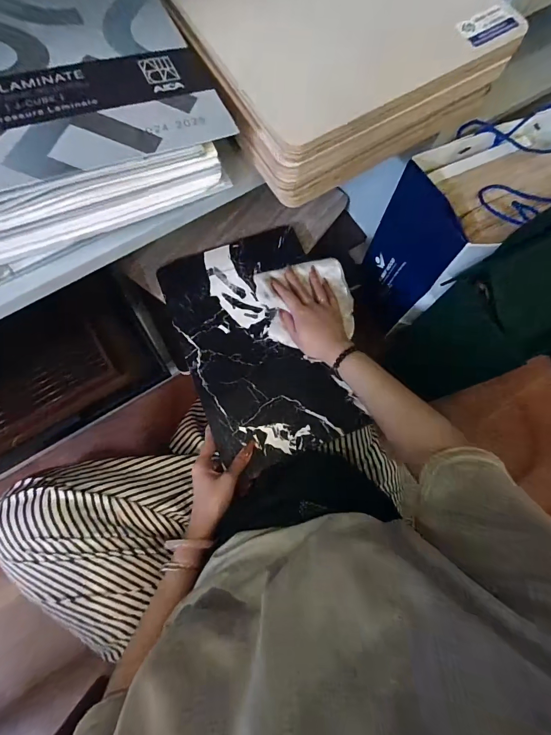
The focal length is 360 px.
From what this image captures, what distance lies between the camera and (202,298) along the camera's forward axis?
593 mm

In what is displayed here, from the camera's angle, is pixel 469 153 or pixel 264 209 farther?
pixel 264 209

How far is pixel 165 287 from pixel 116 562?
0.403 meters

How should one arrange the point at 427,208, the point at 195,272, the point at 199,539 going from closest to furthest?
the point at 199,539 → the point at 427,208 → the point at 195,272

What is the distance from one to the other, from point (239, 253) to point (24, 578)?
53.8 cm

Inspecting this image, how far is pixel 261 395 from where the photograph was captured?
54.1cm

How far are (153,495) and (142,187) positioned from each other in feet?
1.316

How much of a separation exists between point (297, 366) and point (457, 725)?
16.96 inches

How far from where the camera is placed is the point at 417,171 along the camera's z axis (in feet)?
1.534

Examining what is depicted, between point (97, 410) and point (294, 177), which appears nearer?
point (294, 177)

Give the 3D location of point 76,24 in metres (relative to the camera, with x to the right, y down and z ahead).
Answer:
(-0.160, -0.275, 0.291)

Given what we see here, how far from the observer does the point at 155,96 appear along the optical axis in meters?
0.282

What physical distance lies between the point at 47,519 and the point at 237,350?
32.9 centimetres

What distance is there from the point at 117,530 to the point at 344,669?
364 millimetres

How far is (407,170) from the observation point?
478 millimetres

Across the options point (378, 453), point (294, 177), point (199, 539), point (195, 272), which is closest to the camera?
point (294, 177)

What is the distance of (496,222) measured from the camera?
0.457 meters

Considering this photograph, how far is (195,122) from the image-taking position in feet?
0.910

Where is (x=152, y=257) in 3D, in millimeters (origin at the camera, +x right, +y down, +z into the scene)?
(-214, -192, 632)

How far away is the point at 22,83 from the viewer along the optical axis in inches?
10.34

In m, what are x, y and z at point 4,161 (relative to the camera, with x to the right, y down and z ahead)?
(-0.179, -0.136, 0.239)

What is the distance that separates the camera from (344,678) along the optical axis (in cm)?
19.7

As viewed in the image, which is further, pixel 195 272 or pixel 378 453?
pixel 195 272
